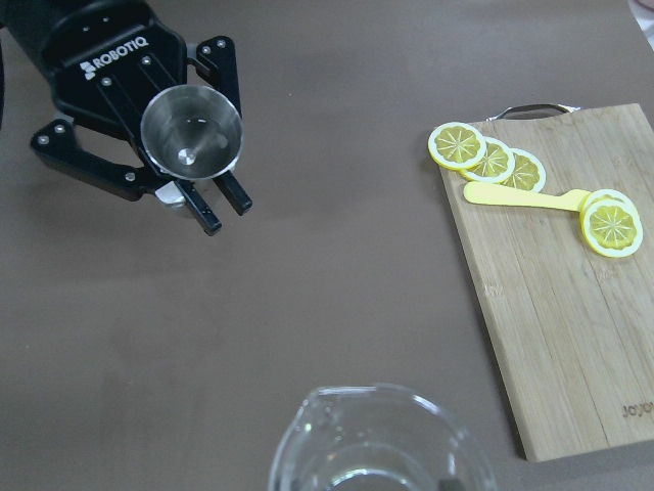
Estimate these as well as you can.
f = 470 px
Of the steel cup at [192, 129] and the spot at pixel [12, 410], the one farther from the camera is the spot at pixel [12, 410].
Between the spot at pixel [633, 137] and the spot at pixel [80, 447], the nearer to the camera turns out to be the spot at pixel [80, 447].
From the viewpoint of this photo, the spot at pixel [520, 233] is 0.454 m away.
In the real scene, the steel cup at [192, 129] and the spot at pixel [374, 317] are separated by 0.248 m, point to point.
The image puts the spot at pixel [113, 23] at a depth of 0.273 m.
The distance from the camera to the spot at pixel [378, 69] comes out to 0.551 m.
